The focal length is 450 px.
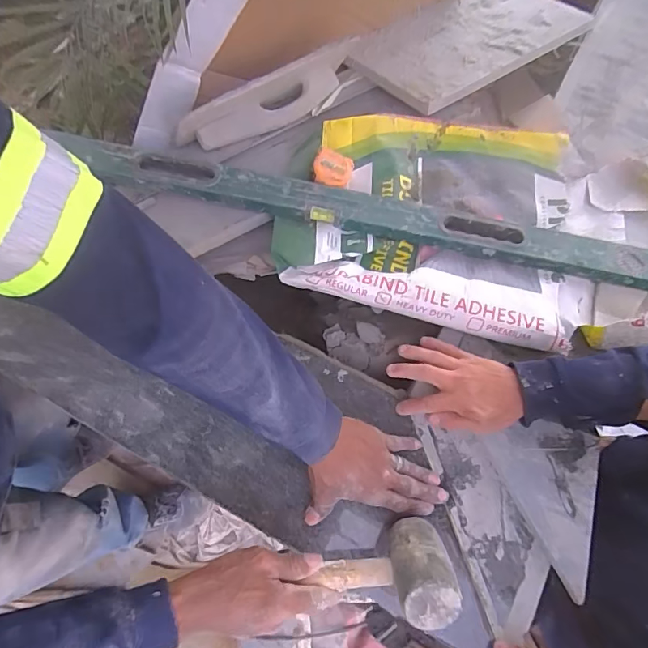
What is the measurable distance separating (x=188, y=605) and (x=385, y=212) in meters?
0.52

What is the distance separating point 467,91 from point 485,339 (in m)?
0.42

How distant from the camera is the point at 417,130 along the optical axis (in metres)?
0.72

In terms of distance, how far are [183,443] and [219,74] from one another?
0.57 metres

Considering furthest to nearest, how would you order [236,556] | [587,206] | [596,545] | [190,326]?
[587,206] > [596,545] > [236,556] > [190,326]

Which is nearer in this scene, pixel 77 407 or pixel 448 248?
pixel 77 407

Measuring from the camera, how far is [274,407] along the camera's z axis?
39.2 cm

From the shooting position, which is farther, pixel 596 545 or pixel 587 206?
pixel 587 206

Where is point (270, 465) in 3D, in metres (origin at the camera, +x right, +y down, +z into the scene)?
(-0.067, 0.175, 0.553)

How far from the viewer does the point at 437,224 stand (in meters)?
0.63

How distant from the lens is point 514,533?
20.88 inches

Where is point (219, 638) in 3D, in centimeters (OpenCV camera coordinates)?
(-25.7, 76.9, 109.0)

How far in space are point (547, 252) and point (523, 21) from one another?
0.49 meters

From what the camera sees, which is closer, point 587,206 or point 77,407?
point 77,407

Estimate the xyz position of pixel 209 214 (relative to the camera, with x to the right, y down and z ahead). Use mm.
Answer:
(-168, -160, 655)

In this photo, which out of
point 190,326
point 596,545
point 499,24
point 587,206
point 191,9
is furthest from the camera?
point 499,24

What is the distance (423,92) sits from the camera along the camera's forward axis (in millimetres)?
729

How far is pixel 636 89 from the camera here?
77.6 cm

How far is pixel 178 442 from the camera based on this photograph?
1.834 ft

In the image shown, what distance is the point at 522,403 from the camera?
1.764 ft

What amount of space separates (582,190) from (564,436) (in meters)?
0.38

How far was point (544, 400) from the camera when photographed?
20.54 inches

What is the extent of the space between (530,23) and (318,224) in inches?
22.60
